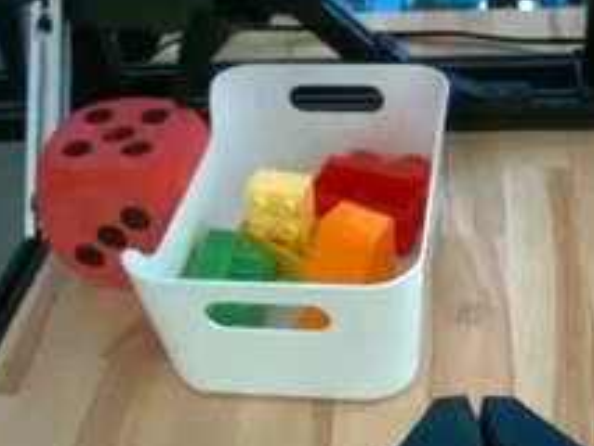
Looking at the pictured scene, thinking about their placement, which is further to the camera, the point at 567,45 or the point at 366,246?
the point at 567,45

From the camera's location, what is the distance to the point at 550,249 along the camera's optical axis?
509mm

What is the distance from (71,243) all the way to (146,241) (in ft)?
0.14

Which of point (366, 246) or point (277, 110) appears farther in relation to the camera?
point (277, 110)

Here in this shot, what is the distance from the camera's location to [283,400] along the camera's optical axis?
0.44 metres

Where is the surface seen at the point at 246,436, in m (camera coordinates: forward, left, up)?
(0.429, 0.022, -0.101)

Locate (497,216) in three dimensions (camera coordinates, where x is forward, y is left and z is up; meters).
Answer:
(0.539, -0.122, 0.004)

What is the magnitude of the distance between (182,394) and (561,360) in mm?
190

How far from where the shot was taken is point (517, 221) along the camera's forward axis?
531 millimetres

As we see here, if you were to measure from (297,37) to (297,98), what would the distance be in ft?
0.56

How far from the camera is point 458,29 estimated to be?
28.78 inches

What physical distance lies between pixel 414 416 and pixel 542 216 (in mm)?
172

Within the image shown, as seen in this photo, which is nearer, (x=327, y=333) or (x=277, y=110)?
(x=327, y=333)

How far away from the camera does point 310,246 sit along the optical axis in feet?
1.63

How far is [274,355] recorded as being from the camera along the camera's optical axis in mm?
421

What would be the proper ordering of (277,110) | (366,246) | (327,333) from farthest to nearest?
(277,110)
(366,246)
(327,333)

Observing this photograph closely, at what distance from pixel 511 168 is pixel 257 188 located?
18.2 cm

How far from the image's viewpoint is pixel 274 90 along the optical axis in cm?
55.6

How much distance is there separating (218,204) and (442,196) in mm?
137

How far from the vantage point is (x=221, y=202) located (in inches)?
21.06

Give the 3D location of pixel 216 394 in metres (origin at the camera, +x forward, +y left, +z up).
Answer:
(0.453, 0.039, -0.086)

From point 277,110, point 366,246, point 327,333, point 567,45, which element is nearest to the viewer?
point 327,333

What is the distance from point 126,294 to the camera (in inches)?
20.63
